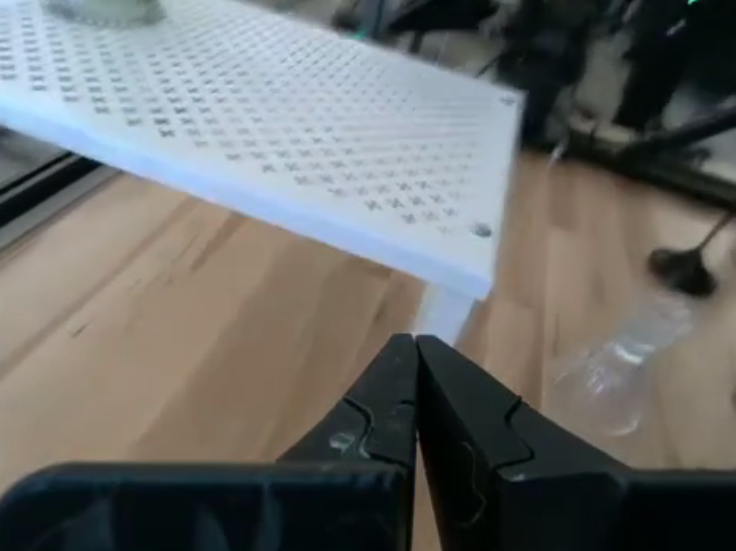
Which sits closer to the camera, the surface at (x=81, y=175) or the surface at (x=121, y=527), in this frame? the surface at (x=121, y=527)
Depth reading at the surface at (x=555, y=231)? about 0.538 m
As seen in the photo, which lies farther from the camera: the surface at (x=307, y=277) or the surface at (x=54, y=67)? the surface at (x=307, y=277)
Which is closer: the surface at (x=409, y=456), the surface at (x=633, y=418)? the surface at (x=409, y=456)
